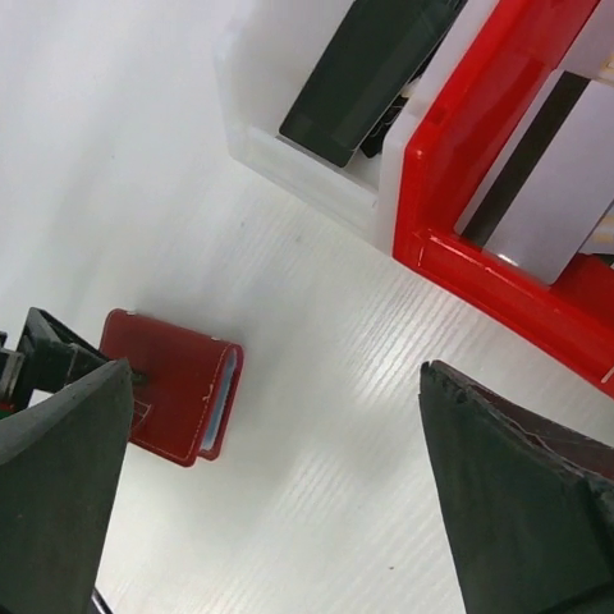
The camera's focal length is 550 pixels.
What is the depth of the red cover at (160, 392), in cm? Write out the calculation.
Physical size ≈ 7.4 cm
Edge pixels: (145, 448), (179, 328)
Size in pixels = sqrt((179 - 145)^2 + (448 - 328)^2) = 125 px
Distance from the camera = focal length * physical size / size in pixels = 550 * 7.4 / 125 = 32.6 cm
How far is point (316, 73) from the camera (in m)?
0.315
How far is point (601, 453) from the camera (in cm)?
8.5
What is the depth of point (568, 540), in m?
0.073
